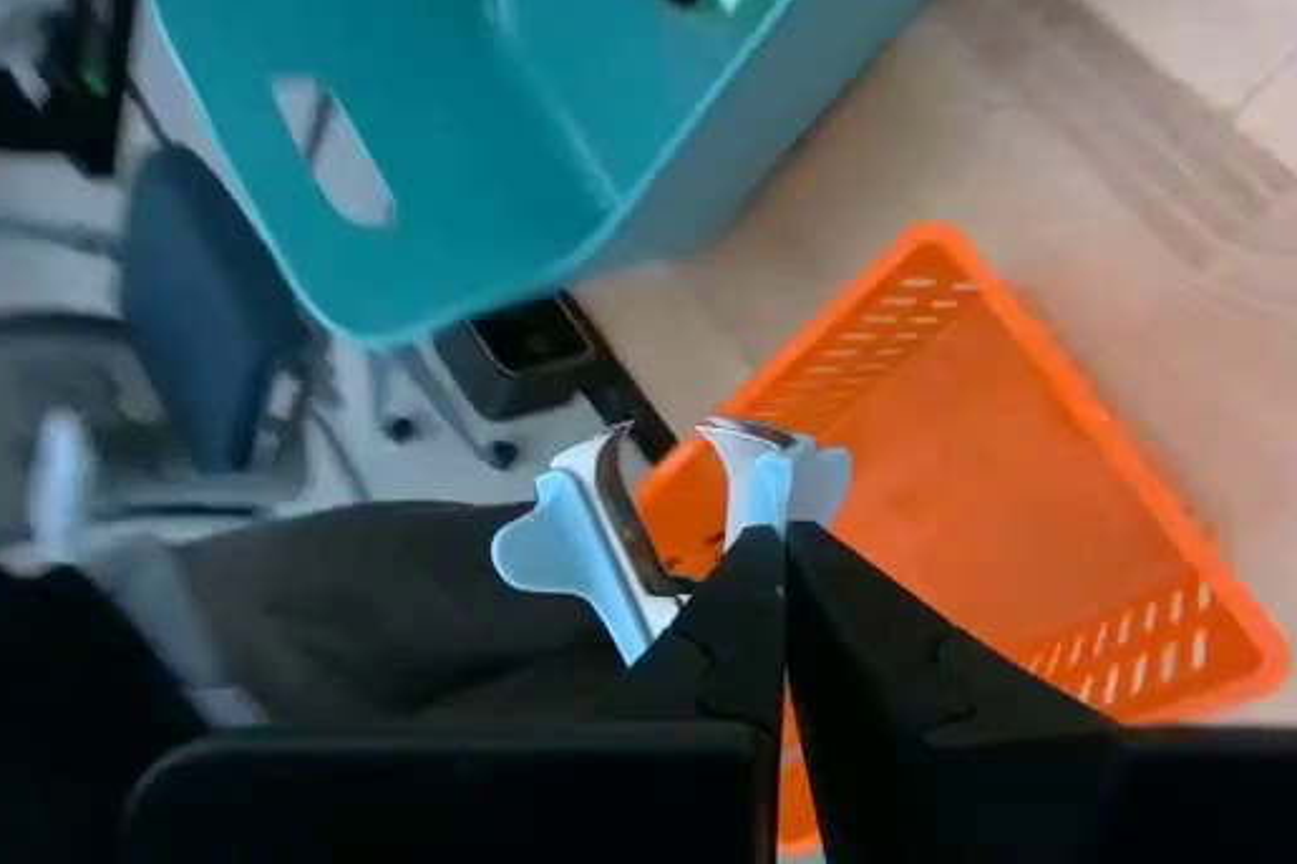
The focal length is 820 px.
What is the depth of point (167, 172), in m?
1.238
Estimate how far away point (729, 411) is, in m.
0.224
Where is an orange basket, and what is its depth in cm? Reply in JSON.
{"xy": [1011, 510], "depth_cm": 23.2}
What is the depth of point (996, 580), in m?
0.239
